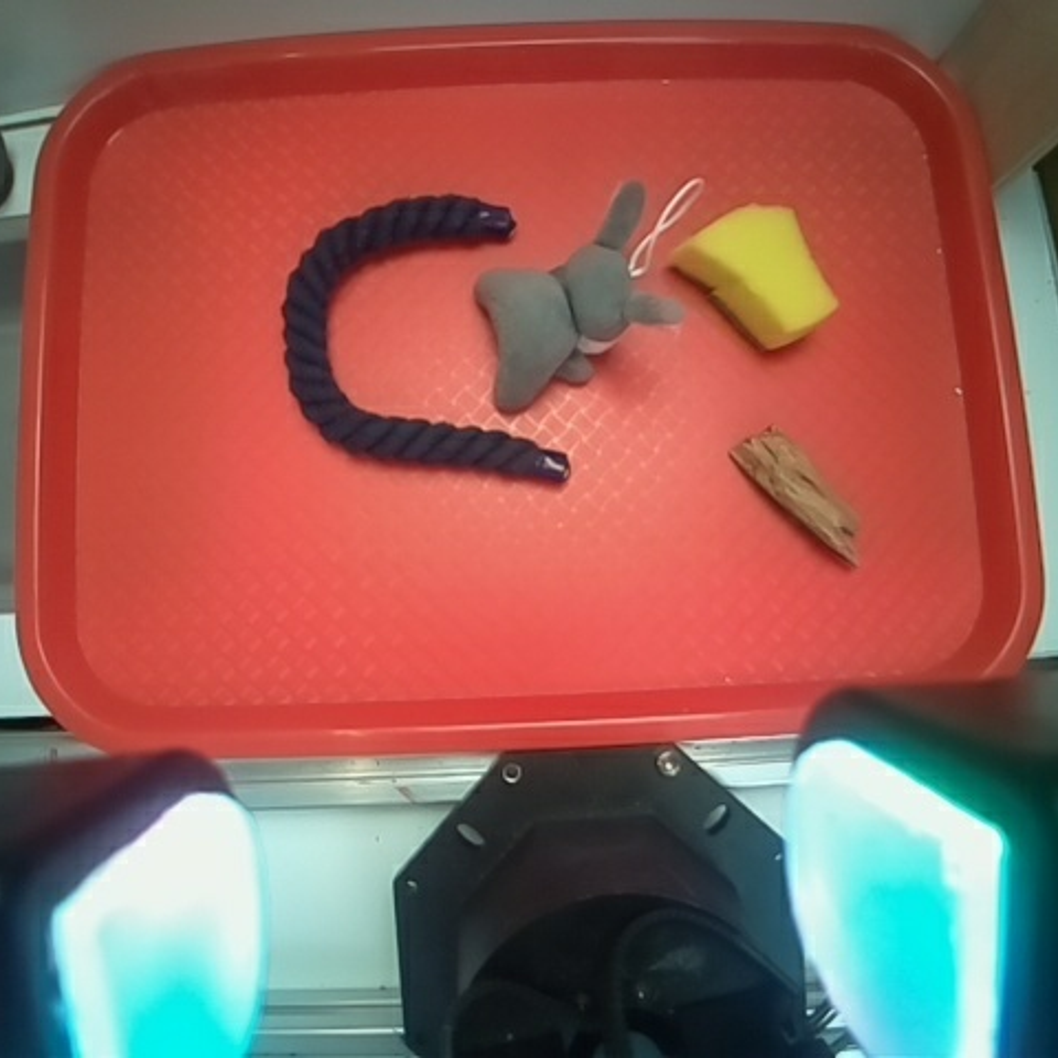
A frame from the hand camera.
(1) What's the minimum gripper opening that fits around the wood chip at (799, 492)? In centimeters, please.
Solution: Somewhere near 2cm.
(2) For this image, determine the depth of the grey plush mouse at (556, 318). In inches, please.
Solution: About 10in from the camera.
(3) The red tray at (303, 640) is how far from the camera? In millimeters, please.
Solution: The depth is 286mm.
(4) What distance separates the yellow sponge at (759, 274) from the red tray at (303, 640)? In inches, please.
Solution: About 9in, straight-line.
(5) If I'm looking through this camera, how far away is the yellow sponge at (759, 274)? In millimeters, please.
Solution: The camera is 271mm from the yellow sponge at (759, 274).
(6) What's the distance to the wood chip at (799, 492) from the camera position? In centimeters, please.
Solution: About 27cm.
